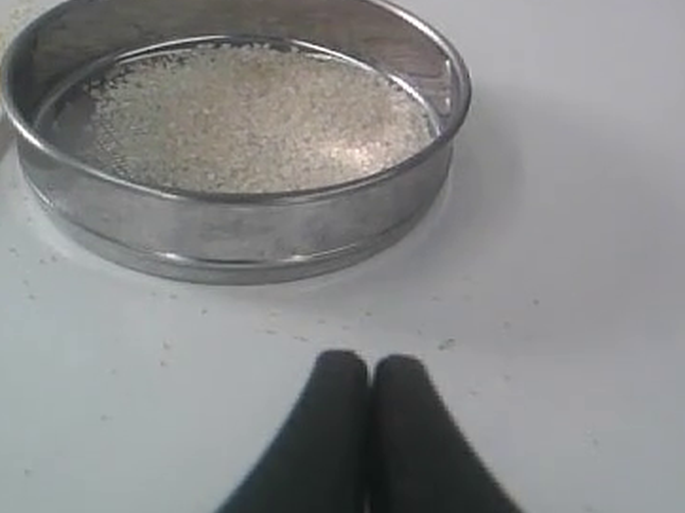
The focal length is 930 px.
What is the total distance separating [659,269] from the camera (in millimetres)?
401

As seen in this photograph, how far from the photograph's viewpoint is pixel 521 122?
0.48 metres

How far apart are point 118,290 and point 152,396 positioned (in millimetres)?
56

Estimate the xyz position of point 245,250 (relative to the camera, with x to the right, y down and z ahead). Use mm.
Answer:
(-37, -2, 360)

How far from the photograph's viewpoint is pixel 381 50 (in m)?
0.49

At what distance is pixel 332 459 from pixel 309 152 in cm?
35.2

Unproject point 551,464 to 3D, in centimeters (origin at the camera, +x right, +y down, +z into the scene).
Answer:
(7.0, 7.0, 32.0)

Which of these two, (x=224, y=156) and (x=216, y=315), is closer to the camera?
(x=216, y=315)

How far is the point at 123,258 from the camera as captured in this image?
373 mm

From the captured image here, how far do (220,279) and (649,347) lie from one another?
0.557ft

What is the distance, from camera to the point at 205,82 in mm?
478

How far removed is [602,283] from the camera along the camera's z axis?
1.284 ft

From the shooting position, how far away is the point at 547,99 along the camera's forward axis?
19.87 inches

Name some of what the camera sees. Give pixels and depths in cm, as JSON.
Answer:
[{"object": "sieve", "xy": [231, 224], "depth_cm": 34.9}]

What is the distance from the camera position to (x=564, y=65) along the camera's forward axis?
1.760 ft

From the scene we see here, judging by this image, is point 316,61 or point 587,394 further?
point 316,61

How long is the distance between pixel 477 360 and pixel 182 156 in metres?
0.17
